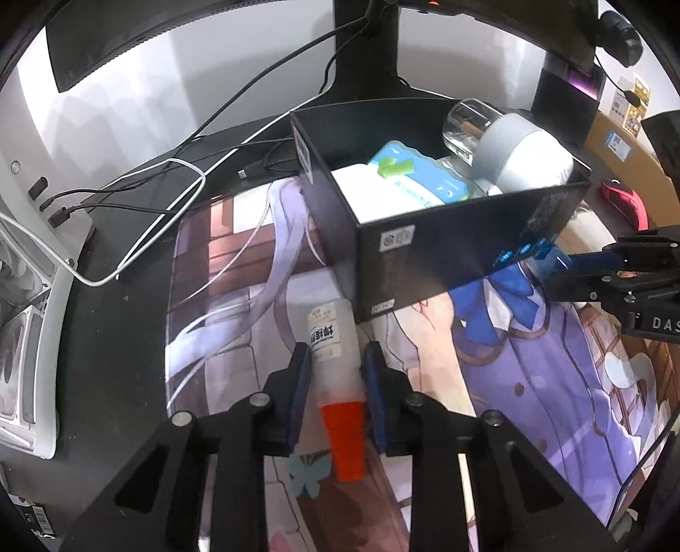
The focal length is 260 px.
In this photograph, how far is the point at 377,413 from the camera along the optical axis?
7.7 centimetres

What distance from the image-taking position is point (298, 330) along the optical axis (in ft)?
0.460

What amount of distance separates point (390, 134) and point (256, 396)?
7.47 inches

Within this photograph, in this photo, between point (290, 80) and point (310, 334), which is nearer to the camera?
point (310, 334)

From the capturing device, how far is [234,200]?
0.676ft

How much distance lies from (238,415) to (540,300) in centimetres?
18.7

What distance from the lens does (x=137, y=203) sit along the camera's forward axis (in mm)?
229

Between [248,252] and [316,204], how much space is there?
62 millimetres

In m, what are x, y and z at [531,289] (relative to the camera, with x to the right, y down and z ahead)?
(0.135, 0.005, 0.145)

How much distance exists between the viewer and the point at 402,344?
133mm

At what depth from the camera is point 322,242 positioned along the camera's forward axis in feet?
0.567

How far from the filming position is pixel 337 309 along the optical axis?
4.94 inches

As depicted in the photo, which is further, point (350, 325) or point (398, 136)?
point (398, 136)

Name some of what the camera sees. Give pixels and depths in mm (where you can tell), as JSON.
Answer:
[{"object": "monitor stand", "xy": [366, 54]}, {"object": "red mouse", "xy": [624, 203]}, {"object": "dark speaker", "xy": [565, 97]}, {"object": "orange cap", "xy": [344, 437], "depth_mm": 99}, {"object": "printed desk mat", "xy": [220, 297], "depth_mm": 154}, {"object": "glass", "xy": [465, 122]}]

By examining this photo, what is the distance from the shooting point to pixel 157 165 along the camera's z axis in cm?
27.2

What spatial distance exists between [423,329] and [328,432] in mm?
74

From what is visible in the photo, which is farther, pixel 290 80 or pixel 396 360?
pixel 290 80

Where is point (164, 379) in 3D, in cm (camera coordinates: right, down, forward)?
(-10.5, 5.9, 12.5)
